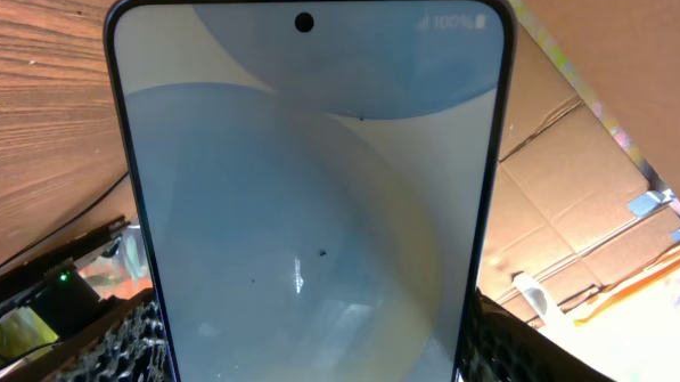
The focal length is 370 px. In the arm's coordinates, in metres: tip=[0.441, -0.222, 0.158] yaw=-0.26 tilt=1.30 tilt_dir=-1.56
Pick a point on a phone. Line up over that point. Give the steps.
Phone: pixel (311, 100)
Spot straight below the gripper: (317, 308)
Offset right in the picture ≈ 0.034 m
Offset up in the picture ≈ 0.019 m
Picture right, in the arm's axes = (cos(yaw), sin(yaw)) = (cos(-0.26), sin(-0.26)) = (0.966, -0.257)
Picture up, in the arm's axes = (-sin(yaw), cos(yaw)) = (0.257, 0.966)
Move = offset right × picture right + offset up × picture up = 0.034 × (0.966, -0.257) + 0.019 × (0.257, 0.966) = (0.038, 0.010) m
Goal = tip + move = (0.441, -0.222) + (0.038, 0.010) = (0.479, -0.212) m
Distance to move = √(0.038² + 0.010²) = 0.039 m
Lined up already (within 0.02 m)? 0.039 ≥ 0.02, so no
